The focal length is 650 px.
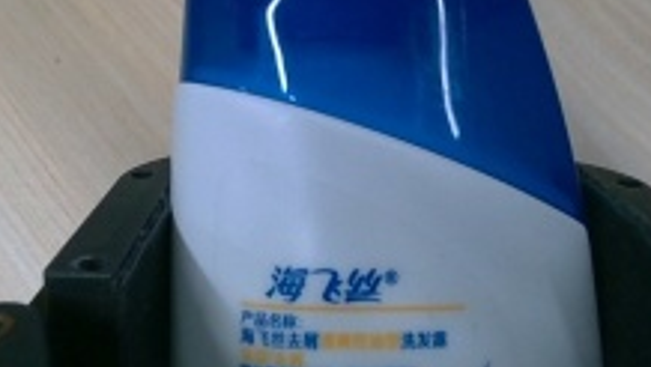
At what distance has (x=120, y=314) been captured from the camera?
0.069m

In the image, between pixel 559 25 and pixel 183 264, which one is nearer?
pixel 183 264

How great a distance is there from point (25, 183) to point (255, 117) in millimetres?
102

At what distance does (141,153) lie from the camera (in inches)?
6.17

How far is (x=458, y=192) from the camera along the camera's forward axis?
2.97 inches

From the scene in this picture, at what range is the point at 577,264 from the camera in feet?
0.265

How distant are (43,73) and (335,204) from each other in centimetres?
12.0

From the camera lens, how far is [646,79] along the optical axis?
0.517 ft

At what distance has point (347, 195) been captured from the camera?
0.244ft

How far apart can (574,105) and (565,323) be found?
0.298 ft

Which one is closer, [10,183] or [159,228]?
[159,228]

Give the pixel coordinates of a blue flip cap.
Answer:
(362, 43)

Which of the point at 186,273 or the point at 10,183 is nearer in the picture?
the point at 186,273

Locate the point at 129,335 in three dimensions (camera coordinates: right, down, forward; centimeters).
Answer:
(-2.1, 1.6, 7.1)

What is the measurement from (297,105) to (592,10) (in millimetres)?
118

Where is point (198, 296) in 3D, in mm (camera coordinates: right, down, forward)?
(-15, 14, 78)

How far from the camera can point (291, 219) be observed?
0.074 m

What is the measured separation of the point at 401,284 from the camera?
0.073 meters
